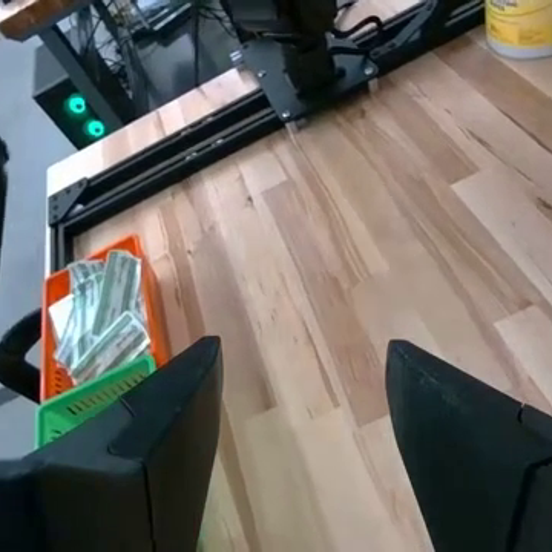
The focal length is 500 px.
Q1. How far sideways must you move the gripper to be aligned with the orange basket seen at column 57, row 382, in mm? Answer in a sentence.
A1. For the fingers to line up with the orange basket seen at column 57, row 382, the hand should shift 200 mm left.

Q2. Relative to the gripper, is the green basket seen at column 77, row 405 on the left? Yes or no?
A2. Yes.

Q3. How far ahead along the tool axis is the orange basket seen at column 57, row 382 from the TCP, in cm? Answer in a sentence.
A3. Moving straight along its axis, the tool tip reaches the level of the orange basket seen at column 57, row 382 after 28.5 cm.

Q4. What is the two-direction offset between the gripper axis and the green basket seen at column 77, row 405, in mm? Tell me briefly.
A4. The gripper should go 174 mm left and 187 mm down.

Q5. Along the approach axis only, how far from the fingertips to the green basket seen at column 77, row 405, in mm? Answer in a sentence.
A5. The forward distance from the fingertips along the gripper's axis to the green basket seen at column 77, row 405 is 260 mm.

